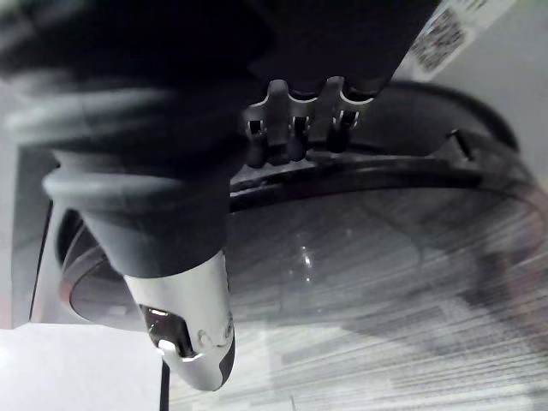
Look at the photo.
- Checking: how far is the spot at pixel x=110, y=276 from my camera right now? I need it in inches.
= 7.8
- need distance the door at x=342, y=248 to the spot at pixel x=110, y=276
I need it in inches.
= 7.1
- quick q: the spot at pixel x=354, y=211 under 10 in from the cam? True or false?
= true
- From where this photo was taken, how far away is the spot at pixel x=223, y=289? I need it in inches.
= 3.5
- Between the door at x=342, y=248 and the spot at pixel x=425, y=197, what's closest to the camera?
= spot at pixel x=425, y=197
- Estimate the camera's range to the spot at pixel x=269, y=226. I need it in inches.
= 6.0
- between the spot at pixel x=325, y=77 and the spot at pixel x=375, y=262 which is further from camera
= spot at pixel x=375, y=262
